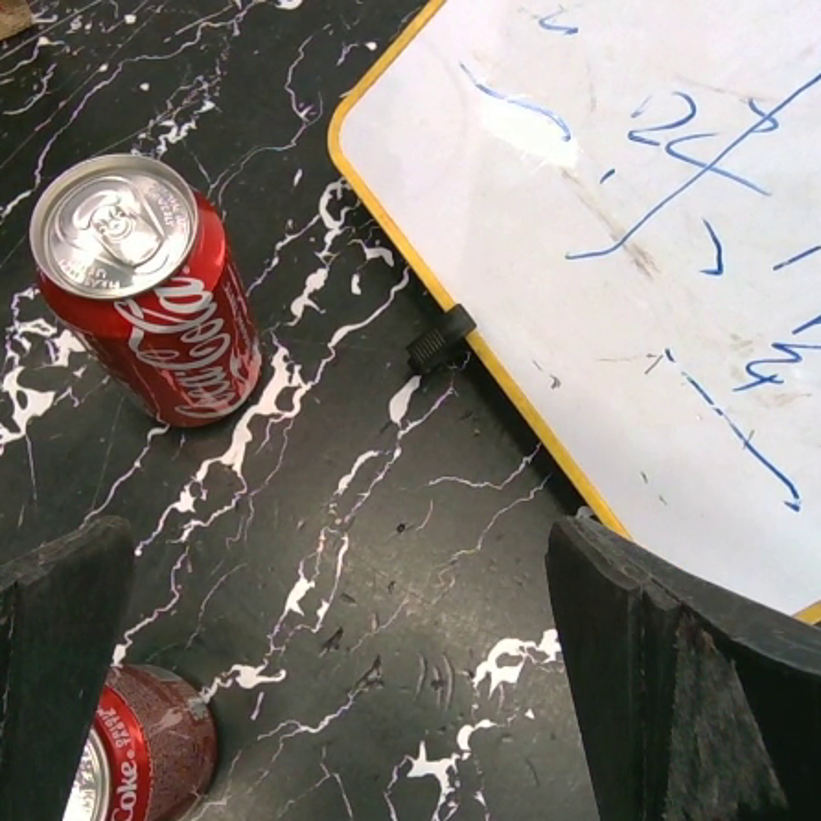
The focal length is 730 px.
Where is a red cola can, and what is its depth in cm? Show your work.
Pixel: (131, 253)
Edges: (88, 346), (221, 225)
Apparent span = √((221 − 88)² + (346 − 225)²) = 180 px
Real span ≈ 6.1 cm
Depth = focal length × real span / apparent span = 730 × 6.1 / 180 = 24.7 cm
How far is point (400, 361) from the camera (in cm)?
34.4
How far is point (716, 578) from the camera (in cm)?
27.9
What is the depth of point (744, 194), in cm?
26.6
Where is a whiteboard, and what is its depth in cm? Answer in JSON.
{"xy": [693, 207], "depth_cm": 27.5}
